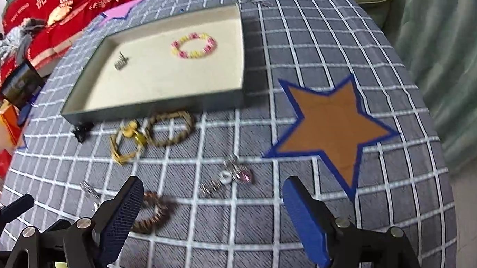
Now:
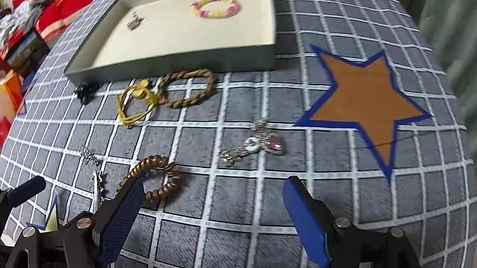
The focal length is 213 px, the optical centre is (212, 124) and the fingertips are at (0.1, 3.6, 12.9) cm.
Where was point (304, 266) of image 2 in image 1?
out of view
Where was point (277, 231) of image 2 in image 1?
[250, 248]
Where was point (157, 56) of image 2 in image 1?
[143, 101]
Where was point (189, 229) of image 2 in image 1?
[177, 249]
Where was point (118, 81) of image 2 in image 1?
[110, 121]
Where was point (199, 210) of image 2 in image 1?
[185, 234]
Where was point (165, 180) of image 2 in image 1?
[156, 210]
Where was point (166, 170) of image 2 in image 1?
[156, 201]
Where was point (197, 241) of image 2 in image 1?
[185, 258]
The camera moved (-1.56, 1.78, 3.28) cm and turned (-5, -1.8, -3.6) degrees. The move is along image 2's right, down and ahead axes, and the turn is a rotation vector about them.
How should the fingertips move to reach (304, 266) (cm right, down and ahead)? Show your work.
Match in image 1: out of view, so can't triangulate
Depth by eye ≈ 11.8 cm
Right of the camera ≈ 6.7 cm
Down from the camera ≈ 10.3 cm
From the fingertips = (right, down, depth) - fingertips = (6.7, 10.3, 11.8) - (0.1, 3.6, 12.9) = (6.6, 6.7, -1.1) cm
Between the fingers? no
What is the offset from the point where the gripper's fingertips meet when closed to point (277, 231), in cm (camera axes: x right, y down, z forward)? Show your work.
Match in image 1: (250, 248)
Lens distortion: too large to triangulate
Depth by eye ≈ 13.6 cm
Right of the camera ≈ 4.8 cm
Down from the camera ≈ 7.8 cm
From the fingertips = (right, down, depth) - fingertips = (4.8, 7.8, 13.6) - (0.1, 3.6, 12.9) = (4.7, 4.2, 0.7) cm
Between the fingers? no
